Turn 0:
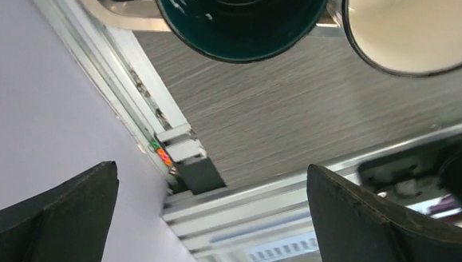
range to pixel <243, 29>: 211 millimetres
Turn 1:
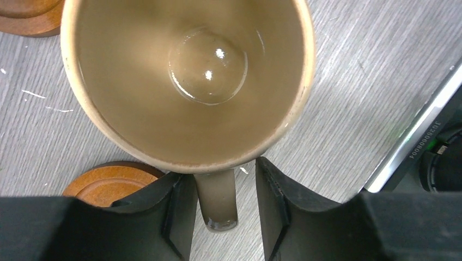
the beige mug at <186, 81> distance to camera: 158 millimetres
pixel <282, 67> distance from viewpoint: 103 millimetres
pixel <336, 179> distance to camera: 196 millimetres
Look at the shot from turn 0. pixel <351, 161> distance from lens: 348 millimetres
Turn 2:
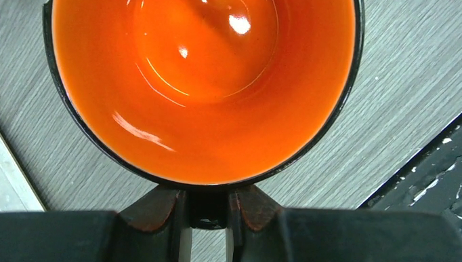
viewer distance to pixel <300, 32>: 120 millimetres
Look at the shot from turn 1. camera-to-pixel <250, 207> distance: 201 millimetres
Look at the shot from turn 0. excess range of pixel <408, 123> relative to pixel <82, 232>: 214 millimetres
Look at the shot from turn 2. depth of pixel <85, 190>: 208 millimetres
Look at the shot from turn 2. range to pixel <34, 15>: 179 millimetres
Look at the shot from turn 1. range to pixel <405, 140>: 187 millimetres
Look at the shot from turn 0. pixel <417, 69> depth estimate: 179 millimetres
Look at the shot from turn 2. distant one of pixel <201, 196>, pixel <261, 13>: pixel <261, 13>
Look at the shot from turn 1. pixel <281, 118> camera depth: 89 millimetres
